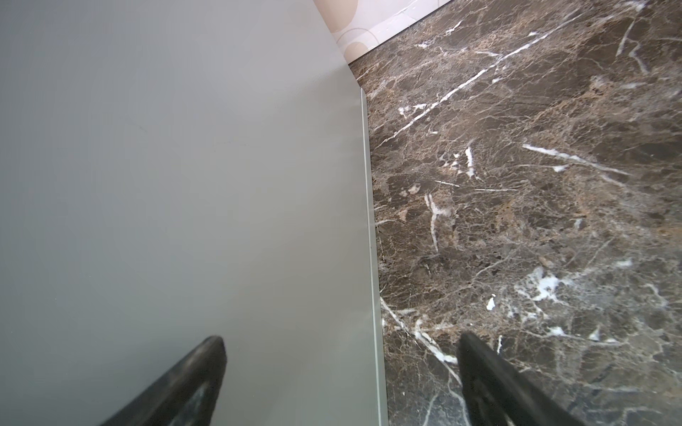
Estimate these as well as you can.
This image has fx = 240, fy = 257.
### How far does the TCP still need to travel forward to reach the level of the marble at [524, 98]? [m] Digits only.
0.248

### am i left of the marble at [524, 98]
Yes

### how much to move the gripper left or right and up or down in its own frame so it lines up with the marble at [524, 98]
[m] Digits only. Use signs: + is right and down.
(0.224, -0.072)

